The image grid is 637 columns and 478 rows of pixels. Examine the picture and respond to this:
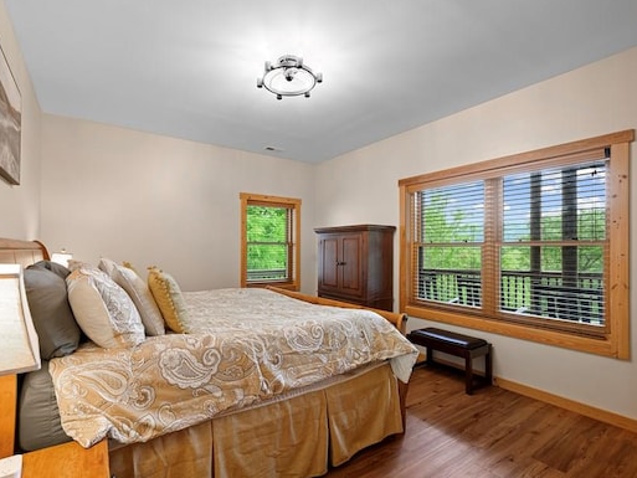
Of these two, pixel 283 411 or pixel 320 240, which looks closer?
pixel 283 411

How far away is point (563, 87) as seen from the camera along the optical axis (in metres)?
2.93

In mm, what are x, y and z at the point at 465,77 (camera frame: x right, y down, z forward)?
(1211, -1351, 2877)

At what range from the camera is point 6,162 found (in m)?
1.73

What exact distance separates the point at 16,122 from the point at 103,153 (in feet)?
5.49

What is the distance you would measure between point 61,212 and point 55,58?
165 cm

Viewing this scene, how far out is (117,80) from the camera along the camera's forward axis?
2.67 meters

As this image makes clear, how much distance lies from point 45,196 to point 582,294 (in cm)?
515

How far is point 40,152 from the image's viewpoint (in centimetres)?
313

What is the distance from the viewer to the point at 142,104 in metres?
3.13

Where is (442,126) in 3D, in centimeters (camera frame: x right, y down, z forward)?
(135, -124, 376)

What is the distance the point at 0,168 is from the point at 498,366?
4102mm

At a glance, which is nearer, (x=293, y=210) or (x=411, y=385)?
(x=411, y=385)

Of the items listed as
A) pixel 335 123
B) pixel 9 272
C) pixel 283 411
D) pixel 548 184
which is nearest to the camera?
pixel 9 272

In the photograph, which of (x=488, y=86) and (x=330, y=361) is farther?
(x=488, y=86)

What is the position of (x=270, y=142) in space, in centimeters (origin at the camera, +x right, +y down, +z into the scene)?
(-67, -130, 435)

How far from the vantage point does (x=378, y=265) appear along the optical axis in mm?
4049

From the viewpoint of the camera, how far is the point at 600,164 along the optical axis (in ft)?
9.21

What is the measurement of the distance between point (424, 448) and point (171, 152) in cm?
404

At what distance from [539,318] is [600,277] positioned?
564 millimetres

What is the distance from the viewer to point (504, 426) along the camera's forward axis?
2.50 metres

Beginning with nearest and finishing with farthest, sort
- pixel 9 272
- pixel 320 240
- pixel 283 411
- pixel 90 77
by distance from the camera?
pixel 9 272 → pixel 283 411 → pixel 90 77 → pixel 320 240

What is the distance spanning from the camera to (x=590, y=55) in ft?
8.75
